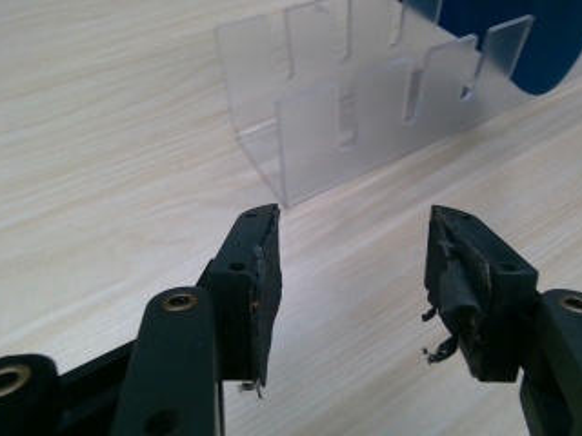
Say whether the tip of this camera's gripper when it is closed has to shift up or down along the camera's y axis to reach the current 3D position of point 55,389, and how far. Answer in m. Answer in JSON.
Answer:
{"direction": "down", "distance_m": 0.018}

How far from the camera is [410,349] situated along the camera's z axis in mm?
165

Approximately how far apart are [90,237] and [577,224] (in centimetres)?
25.5

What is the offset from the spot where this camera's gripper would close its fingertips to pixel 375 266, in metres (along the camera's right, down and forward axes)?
(0.023, 0.016, 0.078)

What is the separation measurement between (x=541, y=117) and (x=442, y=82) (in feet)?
0.329

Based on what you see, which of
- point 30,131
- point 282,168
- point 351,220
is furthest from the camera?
point 30,131

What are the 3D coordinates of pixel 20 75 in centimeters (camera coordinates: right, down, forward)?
(-19.2, -10.2, 29.6)

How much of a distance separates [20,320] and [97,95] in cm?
16.1

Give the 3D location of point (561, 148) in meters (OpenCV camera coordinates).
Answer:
(0.167, -0.043, 0.230)

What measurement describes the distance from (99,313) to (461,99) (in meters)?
0.214

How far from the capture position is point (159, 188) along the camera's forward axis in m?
0.227

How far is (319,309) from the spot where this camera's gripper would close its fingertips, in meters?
0.075

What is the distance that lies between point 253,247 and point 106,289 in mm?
136

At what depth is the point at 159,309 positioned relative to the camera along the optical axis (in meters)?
0.070

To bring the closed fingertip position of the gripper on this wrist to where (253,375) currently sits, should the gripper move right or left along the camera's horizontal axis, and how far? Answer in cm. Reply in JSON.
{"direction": "left", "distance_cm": 2.6}

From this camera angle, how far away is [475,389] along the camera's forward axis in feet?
0.505

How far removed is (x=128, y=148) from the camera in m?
0.247

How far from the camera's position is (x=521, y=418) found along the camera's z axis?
0.478ft

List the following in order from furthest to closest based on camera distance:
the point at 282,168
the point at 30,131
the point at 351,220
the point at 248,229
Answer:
the point at 30,131, the point at 351,220, the point at 282,168, the point at 248,229

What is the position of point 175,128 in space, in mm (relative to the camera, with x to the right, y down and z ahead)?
(-72, -57, 256)

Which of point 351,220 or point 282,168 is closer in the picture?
point 282,168

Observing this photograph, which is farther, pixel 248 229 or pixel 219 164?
pixel 219 164

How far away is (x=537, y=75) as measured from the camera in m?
0.199

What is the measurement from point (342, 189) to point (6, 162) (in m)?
0.198

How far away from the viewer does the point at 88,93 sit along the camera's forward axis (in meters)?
0.281

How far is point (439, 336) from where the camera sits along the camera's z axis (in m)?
0.167
